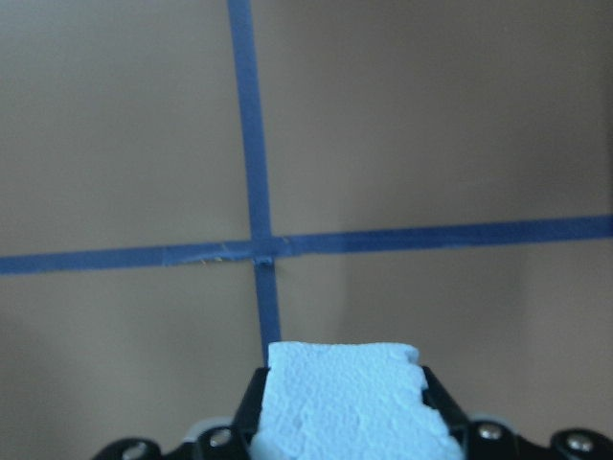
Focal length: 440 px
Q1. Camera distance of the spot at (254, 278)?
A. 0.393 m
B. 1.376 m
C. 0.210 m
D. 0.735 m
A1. C.

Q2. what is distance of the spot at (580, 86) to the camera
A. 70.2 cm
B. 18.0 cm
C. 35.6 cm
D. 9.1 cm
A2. B.

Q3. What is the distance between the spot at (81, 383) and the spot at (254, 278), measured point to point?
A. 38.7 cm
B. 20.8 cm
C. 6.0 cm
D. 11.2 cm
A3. D.

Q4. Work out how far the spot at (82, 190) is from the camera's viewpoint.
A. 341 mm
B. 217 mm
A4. B.

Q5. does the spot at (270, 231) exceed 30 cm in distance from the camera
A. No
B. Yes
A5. A.

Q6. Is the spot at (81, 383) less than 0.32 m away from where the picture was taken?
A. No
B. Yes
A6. B.

